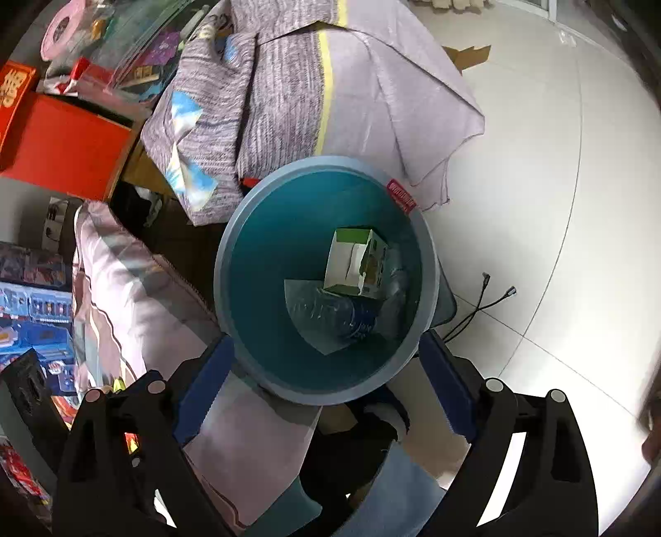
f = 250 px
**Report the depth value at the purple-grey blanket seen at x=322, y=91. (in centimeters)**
That's 22.3 cm.

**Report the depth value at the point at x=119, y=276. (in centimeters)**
That's 26.4 cm.

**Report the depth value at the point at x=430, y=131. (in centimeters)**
That's 37.1 cm.

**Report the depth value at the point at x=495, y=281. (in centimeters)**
That's 49.4 cm.

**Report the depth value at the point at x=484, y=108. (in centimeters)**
That's 52.2 cm.

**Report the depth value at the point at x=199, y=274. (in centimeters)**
That's 58.3 cm.

